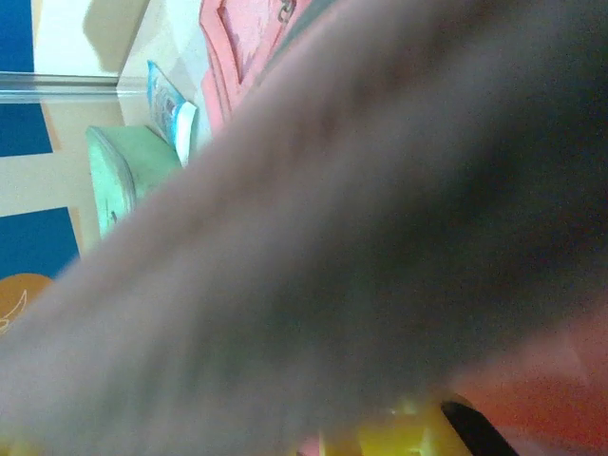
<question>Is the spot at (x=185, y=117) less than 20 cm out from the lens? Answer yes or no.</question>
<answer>No</answer>
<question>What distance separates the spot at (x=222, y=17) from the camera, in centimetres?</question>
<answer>36.9 cm</answer>
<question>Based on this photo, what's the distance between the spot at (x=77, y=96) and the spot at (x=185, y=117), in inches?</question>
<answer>17.0 in</answer>
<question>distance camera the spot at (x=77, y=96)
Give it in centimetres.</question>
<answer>74.0 cm</answer>
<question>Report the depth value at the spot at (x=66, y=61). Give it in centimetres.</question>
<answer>66.6 cm</answer>
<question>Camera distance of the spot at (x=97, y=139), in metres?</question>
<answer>0.542 m</answer>
